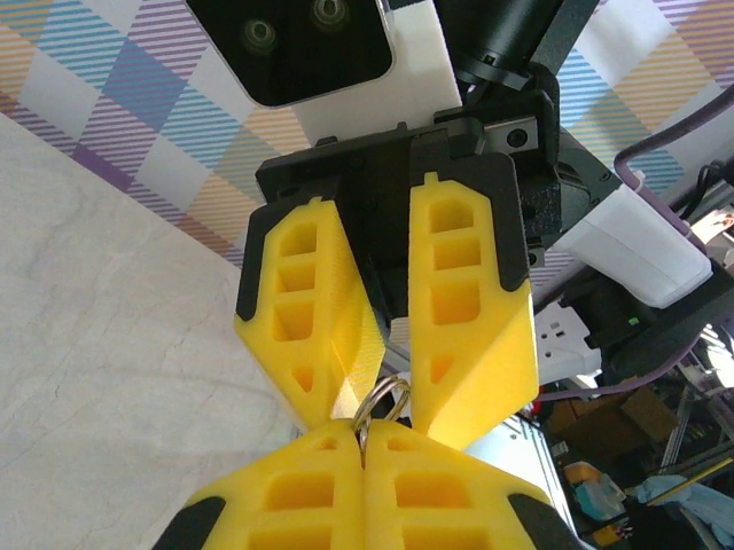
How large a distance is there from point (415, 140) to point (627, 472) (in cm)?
369.7

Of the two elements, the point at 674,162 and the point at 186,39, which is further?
the point at 674,162

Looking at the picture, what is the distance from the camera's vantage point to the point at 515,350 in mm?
92

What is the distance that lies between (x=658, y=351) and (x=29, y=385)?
0.54m

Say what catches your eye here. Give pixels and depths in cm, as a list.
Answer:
- key (362, 439): 8.1 cm

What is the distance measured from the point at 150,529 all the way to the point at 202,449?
0.09 meters

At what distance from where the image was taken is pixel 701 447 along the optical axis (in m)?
3.15

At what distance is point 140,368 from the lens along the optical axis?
1.523 ft

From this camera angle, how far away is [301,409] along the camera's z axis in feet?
0.30

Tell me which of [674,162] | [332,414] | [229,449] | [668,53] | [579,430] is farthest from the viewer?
[579,430]

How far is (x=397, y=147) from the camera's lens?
0.431 ft

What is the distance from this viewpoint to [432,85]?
0.439ft

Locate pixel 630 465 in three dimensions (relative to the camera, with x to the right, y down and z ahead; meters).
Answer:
(1.894, 1.330, 3.127)

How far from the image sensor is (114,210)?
0.59 meters

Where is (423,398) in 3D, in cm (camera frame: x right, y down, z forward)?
(1.2, 2.3, 8.6)

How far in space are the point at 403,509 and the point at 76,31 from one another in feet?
2.38

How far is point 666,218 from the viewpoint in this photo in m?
0.31
